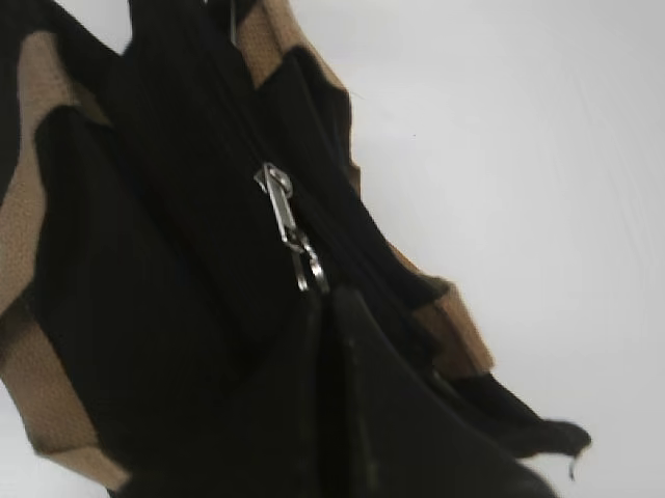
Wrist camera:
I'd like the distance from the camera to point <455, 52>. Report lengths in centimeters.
Point <455, 52> sits about 42.1cm away.
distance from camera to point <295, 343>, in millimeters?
That's 93mm.
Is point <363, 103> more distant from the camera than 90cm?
no
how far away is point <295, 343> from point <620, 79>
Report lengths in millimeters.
The distance is about 468mm.
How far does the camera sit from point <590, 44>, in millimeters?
459mm, roughly.
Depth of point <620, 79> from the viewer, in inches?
Roughly 17.8in from the viewpoint.
